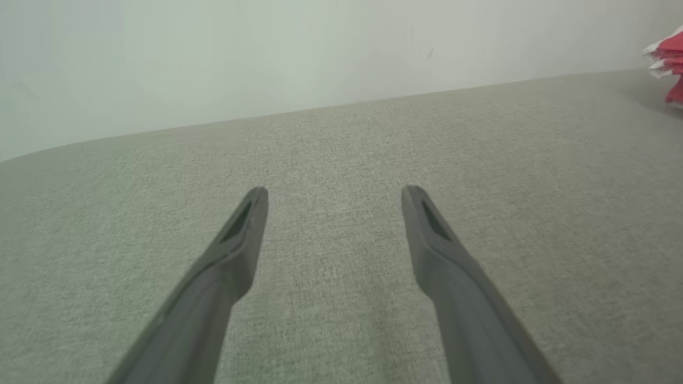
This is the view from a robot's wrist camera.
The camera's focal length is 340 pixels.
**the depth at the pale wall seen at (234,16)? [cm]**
45.9 cm.

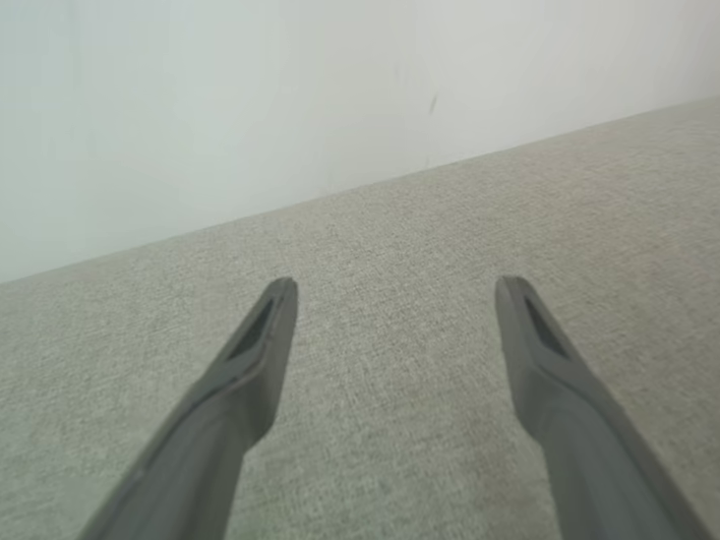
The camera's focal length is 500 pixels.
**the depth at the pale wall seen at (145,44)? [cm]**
40.7 cm.

